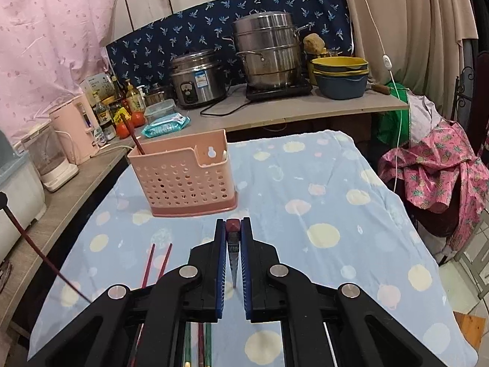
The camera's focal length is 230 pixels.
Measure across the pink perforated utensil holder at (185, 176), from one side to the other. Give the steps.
True size ≈ 16.2 cm
Opposite edges: (175, 137), (191, 216)
Size in pixels = sqrt((191 - 175)^2 + (216 - 137)^2) = 81 px
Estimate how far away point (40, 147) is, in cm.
67.9
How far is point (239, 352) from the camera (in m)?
0.22
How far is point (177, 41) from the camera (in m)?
1.14
